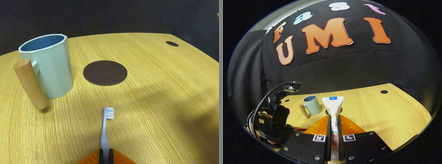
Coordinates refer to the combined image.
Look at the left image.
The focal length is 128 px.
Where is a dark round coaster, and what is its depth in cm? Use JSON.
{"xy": [105, 73], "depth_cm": 21.0}
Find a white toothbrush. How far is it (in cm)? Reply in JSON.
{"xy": [105, 125], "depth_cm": 14.1}
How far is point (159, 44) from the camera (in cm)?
32.4
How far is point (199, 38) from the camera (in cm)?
34.7
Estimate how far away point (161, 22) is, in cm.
35.6
